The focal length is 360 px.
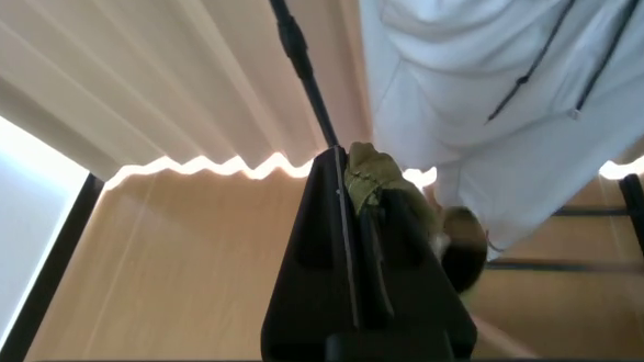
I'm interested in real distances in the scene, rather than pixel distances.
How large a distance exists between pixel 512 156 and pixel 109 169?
62.08 inches

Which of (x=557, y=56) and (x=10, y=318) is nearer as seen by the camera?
(x=557, y=56)

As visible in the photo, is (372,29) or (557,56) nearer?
(557,56)

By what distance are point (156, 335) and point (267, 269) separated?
0.465m

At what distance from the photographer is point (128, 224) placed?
5.033 feet

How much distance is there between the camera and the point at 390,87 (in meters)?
0.712

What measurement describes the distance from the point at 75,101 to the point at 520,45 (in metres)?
1.275

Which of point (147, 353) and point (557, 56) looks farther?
point (147, 353)

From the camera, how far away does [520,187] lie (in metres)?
0.553

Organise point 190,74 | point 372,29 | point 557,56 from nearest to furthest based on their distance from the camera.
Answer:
point 557,56 < point 372,29 < point 190,74

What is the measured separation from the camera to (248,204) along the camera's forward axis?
1.411 meters

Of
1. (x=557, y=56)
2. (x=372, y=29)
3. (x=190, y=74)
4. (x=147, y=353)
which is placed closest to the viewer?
(x=557, y=56)

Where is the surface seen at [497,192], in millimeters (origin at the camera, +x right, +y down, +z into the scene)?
(309, 21, 631)

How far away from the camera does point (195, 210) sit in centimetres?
147.0

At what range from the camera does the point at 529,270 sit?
99.9 centimetres

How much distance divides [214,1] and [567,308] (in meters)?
1.146

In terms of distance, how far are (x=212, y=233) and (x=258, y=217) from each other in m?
0.199

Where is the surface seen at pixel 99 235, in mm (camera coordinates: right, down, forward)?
(-980, 239, 1553)

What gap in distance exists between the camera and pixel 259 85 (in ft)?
3.246

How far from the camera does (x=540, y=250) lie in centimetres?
101.7

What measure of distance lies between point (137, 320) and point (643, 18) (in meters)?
1.546

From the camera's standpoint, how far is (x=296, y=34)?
467 mm

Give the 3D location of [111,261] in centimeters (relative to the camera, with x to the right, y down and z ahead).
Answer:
(-88.2, 33.8, 147.9)
